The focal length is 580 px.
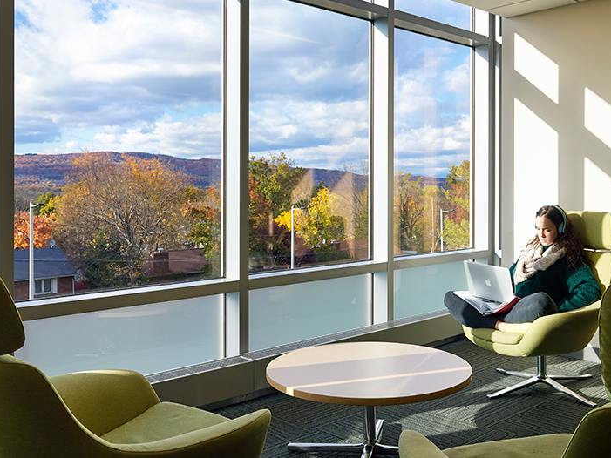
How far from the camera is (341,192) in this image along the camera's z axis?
4333mm

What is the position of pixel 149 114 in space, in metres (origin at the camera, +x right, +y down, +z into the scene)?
(-0.89, -0.66, 3.32)

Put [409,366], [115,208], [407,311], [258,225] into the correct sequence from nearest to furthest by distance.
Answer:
1. [409,366]
2. [115,208]
3. [258,225]
4. [407,311]

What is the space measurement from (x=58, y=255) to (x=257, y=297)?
1.28m

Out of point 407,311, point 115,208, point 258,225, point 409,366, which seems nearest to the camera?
point 409,366

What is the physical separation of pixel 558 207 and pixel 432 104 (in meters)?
1.47

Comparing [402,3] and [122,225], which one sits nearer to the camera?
[122,225]

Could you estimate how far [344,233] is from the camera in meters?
4.38

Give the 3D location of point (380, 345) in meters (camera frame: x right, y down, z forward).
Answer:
(0.40, 0.62, 3.05)

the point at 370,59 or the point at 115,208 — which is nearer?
the point at 115,208

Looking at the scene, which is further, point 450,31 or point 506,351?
point 450,31

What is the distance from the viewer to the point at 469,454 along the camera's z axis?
1.78 metres

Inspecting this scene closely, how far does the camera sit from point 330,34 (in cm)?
417

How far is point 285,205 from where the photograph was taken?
13.1 feet

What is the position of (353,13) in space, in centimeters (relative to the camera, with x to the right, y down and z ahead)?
(36, -160, 427)

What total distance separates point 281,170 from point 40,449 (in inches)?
103

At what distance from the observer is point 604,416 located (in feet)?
4.19

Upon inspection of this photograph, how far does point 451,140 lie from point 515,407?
8.24 feet

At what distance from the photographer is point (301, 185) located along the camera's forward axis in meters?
4.09

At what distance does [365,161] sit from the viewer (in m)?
4.51

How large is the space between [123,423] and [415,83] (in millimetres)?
3572

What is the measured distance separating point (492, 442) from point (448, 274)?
10.8 ft

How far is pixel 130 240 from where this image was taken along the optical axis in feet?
10.8
